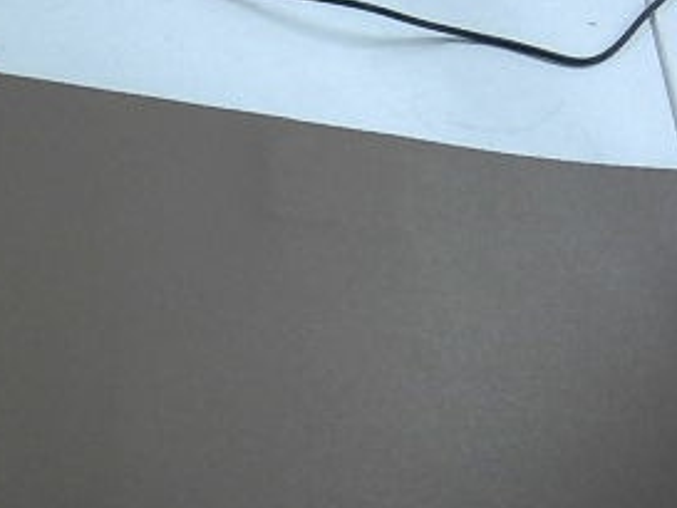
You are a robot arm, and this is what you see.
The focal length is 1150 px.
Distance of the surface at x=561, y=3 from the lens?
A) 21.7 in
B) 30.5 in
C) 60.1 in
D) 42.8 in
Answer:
A
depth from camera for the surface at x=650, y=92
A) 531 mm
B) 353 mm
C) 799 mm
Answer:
A
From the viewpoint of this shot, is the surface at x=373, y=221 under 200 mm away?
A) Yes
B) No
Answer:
B
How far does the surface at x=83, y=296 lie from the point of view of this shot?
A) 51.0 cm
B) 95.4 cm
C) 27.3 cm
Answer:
C
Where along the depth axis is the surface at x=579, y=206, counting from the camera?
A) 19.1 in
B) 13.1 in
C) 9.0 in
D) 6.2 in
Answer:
B
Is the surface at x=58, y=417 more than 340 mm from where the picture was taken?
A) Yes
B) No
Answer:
B
